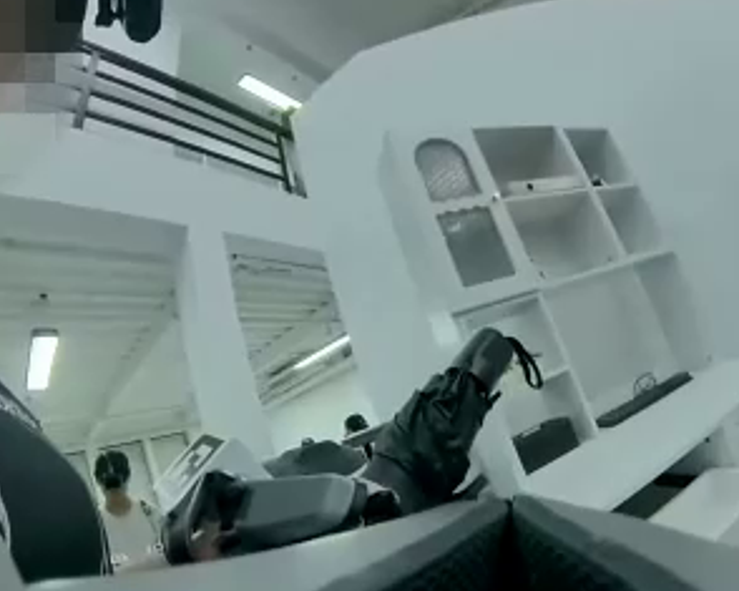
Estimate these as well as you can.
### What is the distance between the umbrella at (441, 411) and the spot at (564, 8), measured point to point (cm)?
240.1 cm

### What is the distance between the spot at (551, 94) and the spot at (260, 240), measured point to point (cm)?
179.5 cm

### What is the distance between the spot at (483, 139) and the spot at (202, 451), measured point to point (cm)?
127.6 cm

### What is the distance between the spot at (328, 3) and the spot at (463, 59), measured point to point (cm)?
319.5 cm

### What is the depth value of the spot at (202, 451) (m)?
0.274 m

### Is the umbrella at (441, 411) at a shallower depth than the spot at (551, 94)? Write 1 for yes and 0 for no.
1

